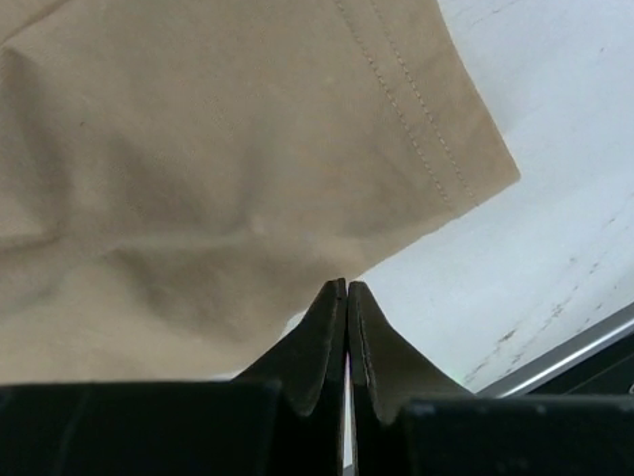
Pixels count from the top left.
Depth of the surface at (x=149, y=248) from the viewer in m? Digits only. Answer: 0.154
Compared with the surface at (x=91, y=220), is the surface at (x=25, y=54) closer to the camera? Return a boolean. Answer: true
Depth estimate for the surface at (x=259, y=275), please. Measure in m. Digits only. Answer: 0.167
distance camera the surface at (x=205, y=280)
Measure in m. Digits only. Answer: 0.164
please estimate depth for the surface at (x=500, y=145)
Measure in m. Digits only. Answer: 0.160
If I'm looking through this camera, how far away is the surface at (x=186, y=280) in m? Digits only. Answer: 0.163
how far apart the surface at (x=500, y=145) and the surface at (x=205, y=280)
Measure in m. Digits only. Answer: 0.099
